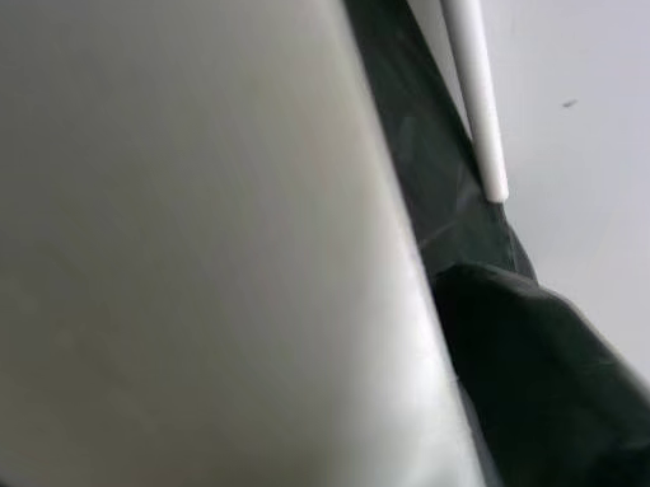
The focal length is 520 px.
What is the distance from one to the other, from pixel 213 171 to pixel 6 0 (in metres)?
0.040

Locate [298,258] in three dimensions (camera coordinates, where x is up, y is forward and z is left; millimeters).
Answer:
(-2, 69, 4)

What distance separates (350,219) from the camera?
0.097m

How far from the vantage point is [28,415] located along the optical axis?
0.324 feet

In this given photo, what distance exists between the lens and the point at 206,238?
0.297 ft

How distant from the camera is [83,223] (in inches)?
3.54

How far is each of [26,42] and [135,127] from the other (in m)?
0.016

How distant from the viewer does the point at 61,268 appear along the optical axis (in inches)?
3.65

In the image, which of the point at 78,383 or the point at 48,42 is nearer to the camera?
the point at 48,42

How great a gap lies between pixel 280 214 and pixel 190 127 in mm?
16

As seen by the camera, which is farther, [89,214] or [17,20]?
[89,214]

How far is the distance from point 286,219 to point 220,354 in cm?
2.5

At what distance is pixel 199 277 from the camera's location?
92 mm

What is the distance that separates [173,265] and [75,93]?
0.124 ft

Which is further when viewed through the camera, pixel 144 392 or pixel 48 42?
pixel 144 392

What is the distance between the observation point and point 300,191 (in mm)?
68

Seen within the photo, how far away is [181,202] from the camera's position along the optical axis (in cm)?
8.5

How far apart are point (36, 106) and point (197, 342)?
0.143 feet

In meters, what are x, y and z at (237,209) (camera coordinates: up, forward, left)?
(0.005, 0.072, 0.012)

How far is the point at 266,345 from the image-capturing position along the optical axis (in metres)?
0.075

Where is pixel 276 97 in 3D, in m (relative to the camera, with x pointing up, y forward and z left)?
(0.018, 0.062, 0.006)
